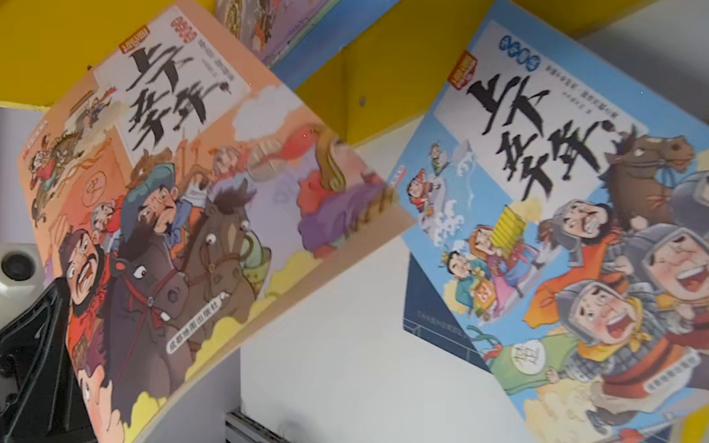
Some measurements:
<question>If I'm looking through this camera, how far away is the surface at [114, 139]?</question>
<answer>228 mm</answer>
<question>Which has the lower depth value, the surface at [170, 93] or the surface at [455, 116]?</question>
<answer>the surface at [170, 93]</answer>
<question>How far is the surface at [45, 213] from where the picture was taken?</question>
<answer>236 mm</answer>
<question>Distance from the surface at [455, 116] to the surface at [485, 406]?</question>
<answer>201 mm</answer>
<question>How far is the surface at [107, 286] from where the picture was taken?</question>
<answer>190 mm</answer>
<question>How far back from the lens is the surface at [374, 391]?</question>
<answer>451 mm</answer>
